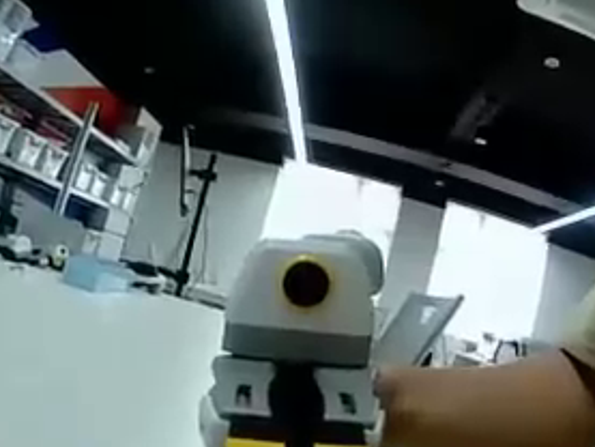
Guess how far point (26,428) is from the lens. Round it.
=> 27 cm
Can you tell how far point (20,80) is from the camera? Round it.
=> 248 cm
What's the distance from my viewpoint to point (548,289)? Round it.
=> 540 cm
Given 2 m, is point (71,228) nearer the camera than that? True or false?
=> false
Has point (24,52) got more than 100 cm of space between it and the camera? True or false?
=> true
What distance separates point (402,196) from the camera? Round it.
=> 582 cm
